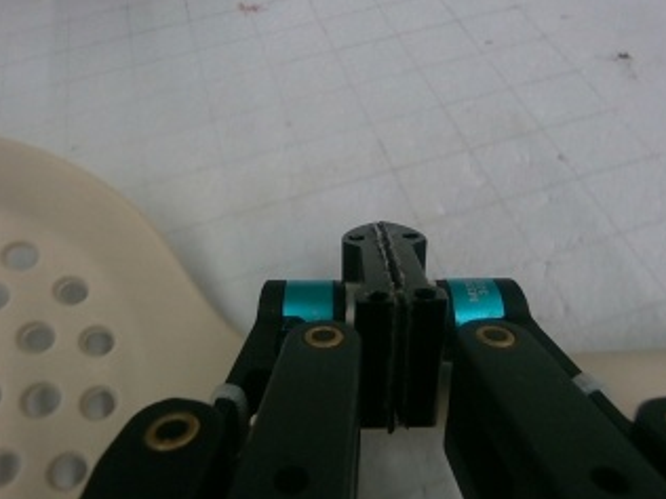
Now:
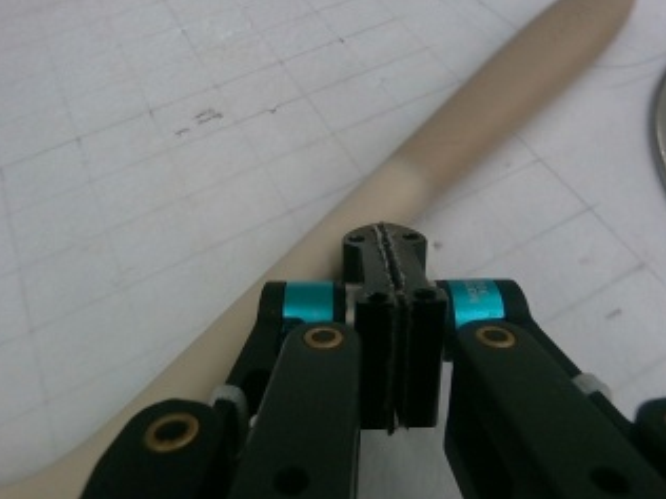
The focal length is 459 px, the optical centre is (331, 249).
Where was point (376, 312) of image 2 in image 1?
on the gripper
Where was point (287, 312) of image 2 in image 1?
on the gripper
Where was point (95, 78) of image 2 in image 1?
hidden
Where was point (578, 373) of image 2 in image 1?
on the gripper
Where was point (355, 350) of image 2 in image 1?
on the gripper
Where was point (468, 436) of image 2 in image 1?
on the gripper
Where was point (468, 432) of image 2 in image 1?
on the gripper
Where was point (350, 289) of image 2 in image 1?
on the gripper
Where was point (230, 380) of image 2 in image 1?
on the gripper
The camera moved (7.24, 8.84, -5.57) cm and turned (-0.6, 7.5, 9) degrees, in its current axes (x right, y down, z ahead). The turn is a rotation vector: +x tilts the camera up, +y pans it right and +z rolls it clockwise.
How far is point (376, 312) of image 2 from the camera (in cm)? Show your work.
Same point in image 1: it moves with the camera, so can't triangulate
Estimated depth ≈ 7.2 cm
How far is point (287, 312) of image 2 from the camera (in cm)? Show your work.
Same point in image 1: it moves with the camera, so can't triangulate
Estimated depth ≈ 7.7 cm
